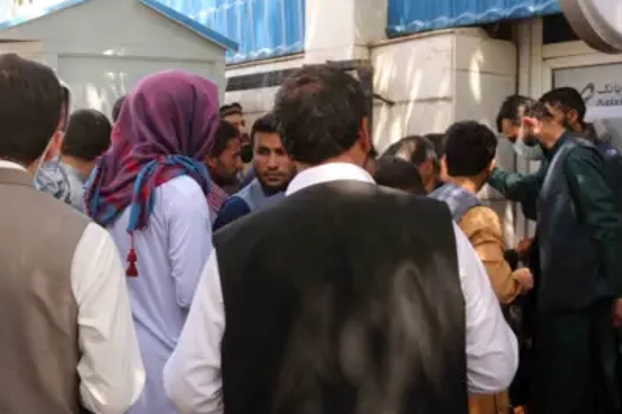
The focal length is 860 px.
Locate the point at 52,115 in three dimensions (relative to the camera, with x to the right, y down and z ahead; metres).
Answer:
(-0.63, -0.22, 2.06)

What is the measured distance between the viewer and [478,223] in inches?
145

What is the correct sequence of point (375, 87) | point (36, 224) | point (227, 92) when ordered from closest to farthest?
point (36, 224)
point (375, 87)
point (227, 92)

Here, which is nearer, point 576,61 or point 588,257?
point 588,257

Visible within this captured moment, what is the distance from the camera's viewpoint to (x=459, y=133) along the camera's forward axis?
400 cm

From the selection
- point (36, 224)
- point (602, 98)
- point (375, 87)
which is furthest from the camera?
point (375, 87)

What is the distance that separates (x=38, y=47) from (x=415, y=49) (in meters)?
2.50

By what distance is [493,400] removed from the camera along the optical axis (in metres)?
3.78

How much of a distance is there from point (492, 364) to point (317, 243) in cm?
52

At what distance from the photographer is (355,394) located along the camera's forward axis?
1.93 metres

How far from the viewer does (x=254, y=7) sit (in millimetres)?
7468

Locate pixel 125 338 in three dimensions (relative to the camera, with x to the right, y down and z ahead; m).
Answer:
(-0.43, 0.31, 2.00)

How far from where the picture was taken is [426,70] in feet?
18.9

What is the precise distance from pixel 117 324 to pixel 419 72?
4212mm

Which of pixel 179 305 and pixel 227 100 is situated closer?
pixel 179 305

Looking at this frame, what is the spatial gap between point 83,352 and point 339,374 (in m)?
0.59

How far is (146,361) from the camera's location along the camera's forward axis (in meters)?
2.70

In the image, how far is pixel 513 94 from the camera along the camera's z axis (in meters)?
5.71

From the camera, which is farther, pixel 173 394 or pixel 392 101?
pixel 392 101

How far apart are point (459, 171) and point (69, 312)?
7.97ft

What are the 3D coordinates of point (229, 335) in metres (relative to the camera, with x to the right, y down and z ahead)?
(-0.19, 0.29, 1.96)

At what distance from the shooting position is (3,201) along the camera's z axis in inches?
75.9

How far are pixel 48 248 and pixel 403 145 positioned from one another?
2521 mm
